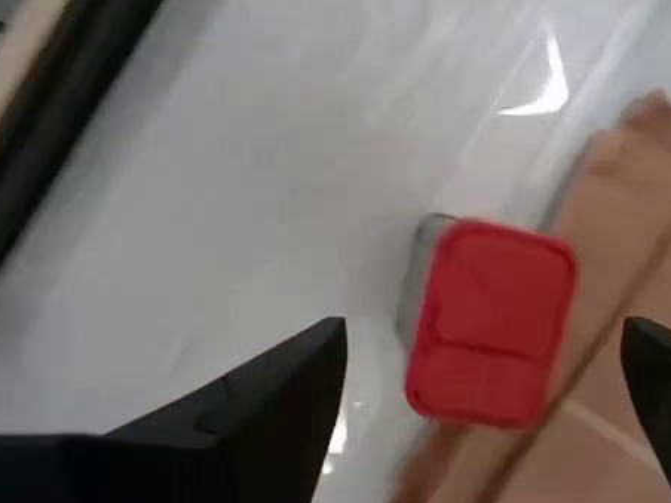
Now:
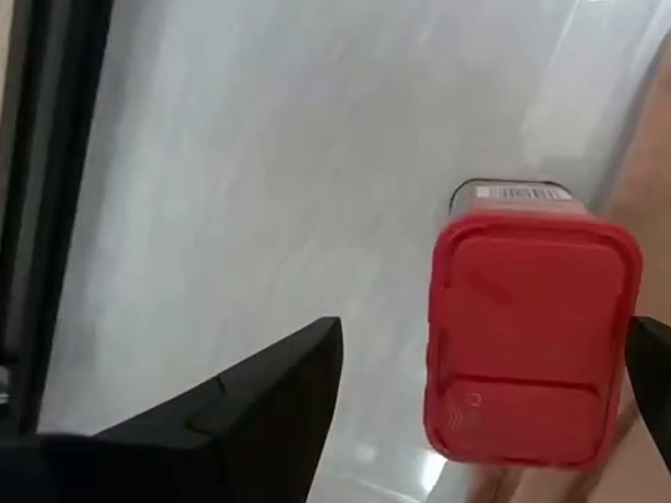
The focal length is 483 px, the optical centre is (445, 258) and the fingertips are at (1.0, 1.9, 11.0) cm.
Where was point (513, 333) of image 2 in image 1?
[489, 309]
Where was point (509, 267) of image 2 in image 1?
[491, 259]
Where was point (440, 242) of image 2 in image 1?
[442, 237]
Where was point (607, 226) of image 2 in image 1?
[560, 242]
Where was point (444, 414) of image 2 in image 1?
[425, 374]
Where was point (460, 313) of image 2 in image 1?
[453, 292]
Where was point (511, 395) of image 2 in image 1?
[481, 358]
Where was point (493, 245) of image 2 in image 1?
[482, 244]
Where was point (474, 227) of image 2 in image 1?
[470, 229]
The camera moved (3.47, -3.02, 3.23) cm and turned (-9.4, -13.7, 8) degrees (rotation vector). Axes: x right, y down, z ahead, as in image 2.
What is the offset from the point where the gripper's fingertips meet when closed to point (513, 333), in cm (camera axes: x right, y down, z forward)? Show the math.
In image 1: (489, 309)
Lens distortion: small
With the camera's turn undone = (489, 309) rotated by (9.4, 13.7, -8) degrees = (611, 215)
Parallax in y = 215 - 333 = -118 px
Pixels from centre = 215 - 258 = -43 px
Depth = (focal length · move down - pixels from centre · move ahead) / parallax = (483 · (-3.02) - (-43) · 3.23) / (-118) = (-1458.66 - (-138.89)) / (-118) = -1319.77 / (-118) = 11.2 cm
Right of the camera = (x - centre x) · depth / focal length = (513 - 445) · 11.2 / 483 = 1.6 cm
Down from the camera = (y - centre y) · depth / focal length = (333 - 258) · 11.2 / 483 = 1.7 cm
From the fingertips = (right, down, depth) - fingertips = (1.6, 1.7, 11.2) - (1.0, 1.9, 11.0) = (0.6, -0.2, 0.2) cm
Would closing now pinch that exact spot? yes
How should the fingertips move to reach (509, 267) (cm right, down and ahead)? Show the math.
In image 1: (491, 259)
Lens distortion: small
With the camera's turn undone = (491, 259) rotated by (9.4, 13.7, -8) degrees = (608, 161)
Parallax in y = 161 - 267 = -106 px
Pixels from centre = 161 - 258 = -97 px
Depth = (focal length · move down - pixels from centre · move ahead) / parallax = (483 · (-3.02) - (-97) · 3.23) / (-106) = (-1458.66 - (-313.31)) / (-106) = -1145.35 / (-106) = 10.8 cm
Right of the camera = (x - centre x) · depth / focal length = (509 - 445) · 10.8 / 483 = 1.4 cm
Down from the camera = (y - centre y) · depth / focal length = (267 - 258) · 10.8 / 483 = 0.2 cm
From the fingertips = (right, down, depth) - fingertips = (1.4, 0.2, 10.8) - (1.0, 1.9, 11.0) = (0.4, -1.7, -0.2) cm
Would closing now pinch that exact spot? maybe
